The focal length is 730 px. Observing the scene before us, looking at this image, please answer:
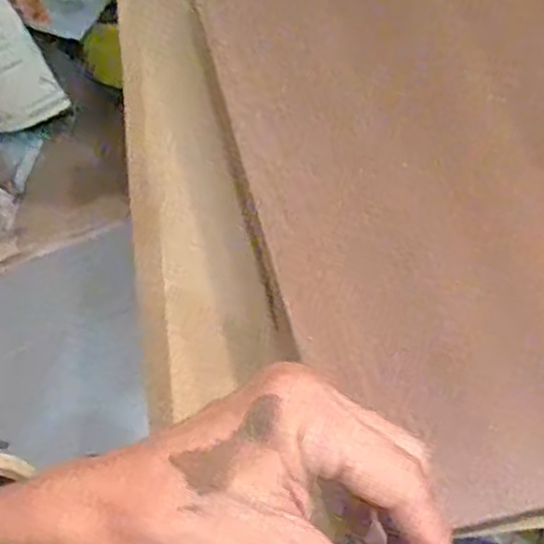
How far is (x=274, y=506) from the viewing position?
211 mm

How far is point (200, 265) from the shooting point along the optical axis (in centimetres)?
48.6

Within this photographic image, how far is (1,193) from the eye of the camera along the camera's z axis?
106.7 centimetres

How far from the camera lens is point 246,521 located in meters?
0.210

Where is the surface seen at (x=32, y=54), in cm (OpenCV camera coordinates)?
(-35.2, -30.9, 112.6)

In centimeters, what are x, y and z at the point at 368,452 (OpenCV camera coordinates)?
(3.0, 5.7, 22.1)

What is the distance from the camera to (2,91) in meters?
1.130

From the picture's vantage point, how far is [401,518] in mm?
222

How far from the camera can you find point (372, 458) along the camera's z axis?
0.221 meters

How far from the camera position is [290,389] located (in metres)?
0.218

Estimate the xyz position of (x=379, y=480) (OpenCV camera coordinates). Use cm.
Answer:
(3.4, 6.6, 22.1)

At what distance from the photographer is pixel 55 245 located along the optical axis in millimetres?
1117
